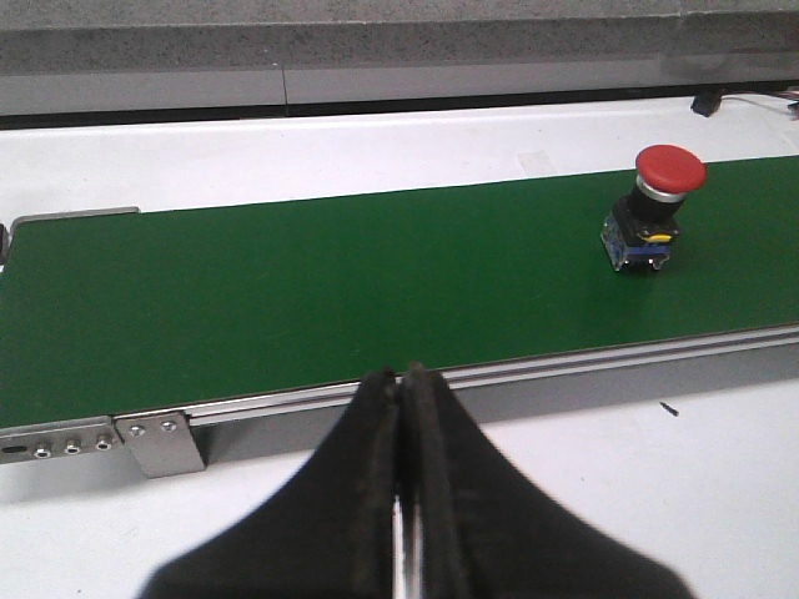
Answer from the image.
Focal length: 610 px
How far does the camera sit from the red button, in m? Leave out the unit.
0.336
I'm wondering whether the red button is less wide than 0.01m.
No
